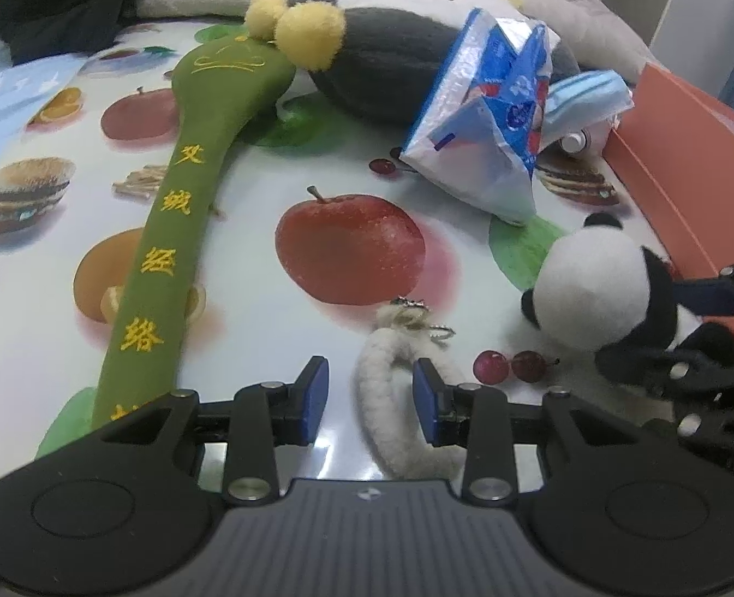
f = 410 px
[request] So how far away from us is the face mask seen at <584, 99> in this picture in cm? Just the number.
[reply] 28.3
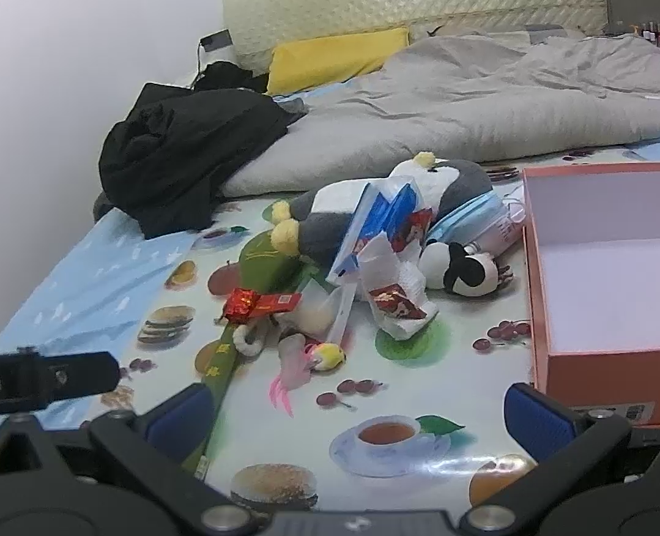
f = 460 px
[request] So how far away from us is the food-print mat seen at <402, 470> in this picture in cm? Just the number.
[reply] 37.2
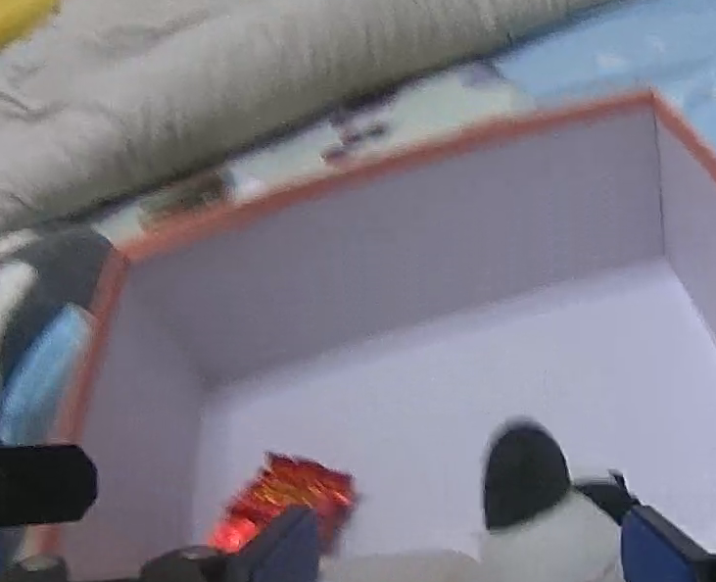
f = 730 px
[request] So how far away from us is the spot at pixel <666, 571> in this picture in cm? Just the number.
[reply] 10.0
